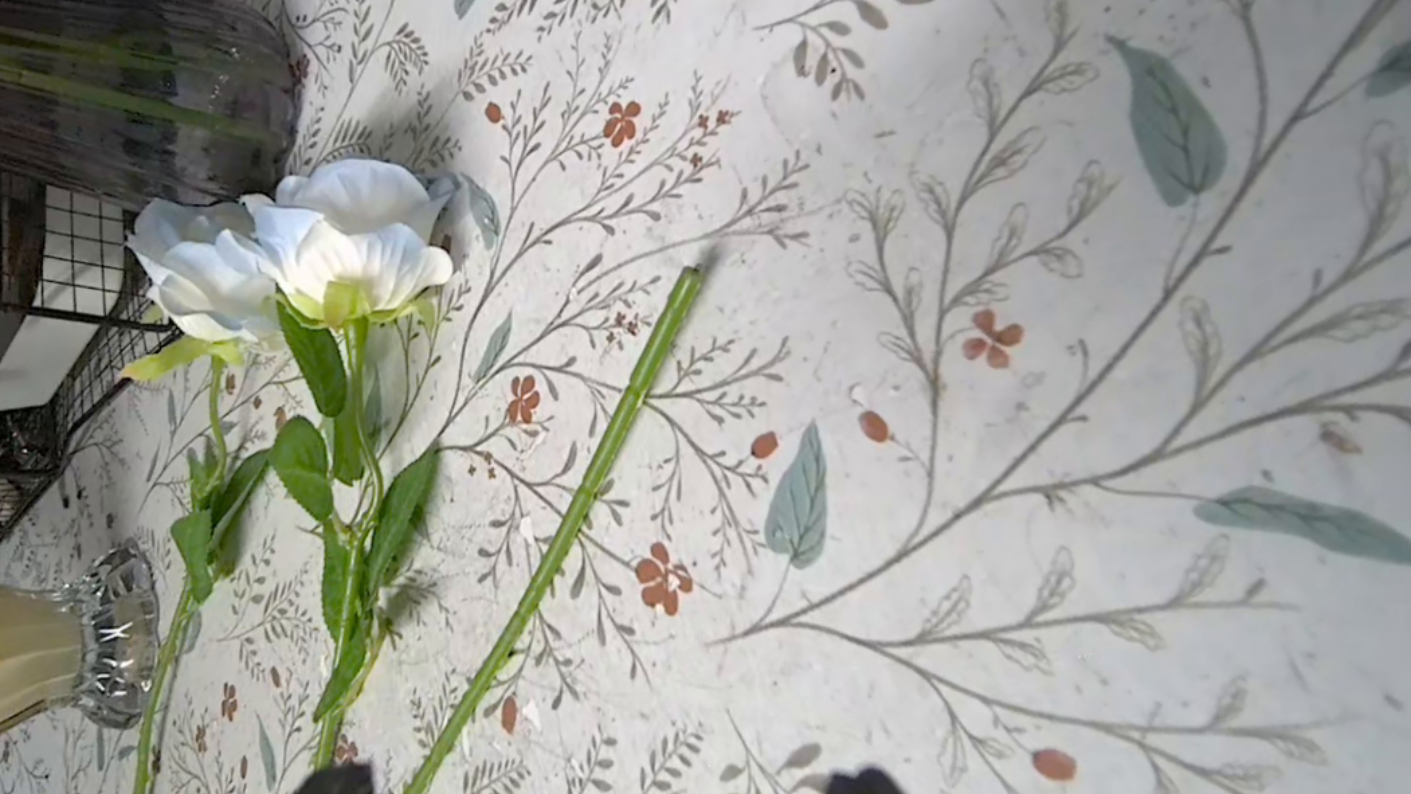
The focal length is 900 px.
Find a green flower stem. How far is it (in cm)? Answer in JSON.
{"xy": [685, 290], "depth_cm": 24.6}
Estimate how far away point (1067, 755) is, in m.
0.178
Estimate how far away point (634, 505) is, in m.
0.262
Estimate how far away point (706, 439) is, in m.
0.246
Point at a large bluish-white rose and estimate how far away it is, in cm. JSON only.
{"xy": [344, 223], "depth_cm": 30.8}
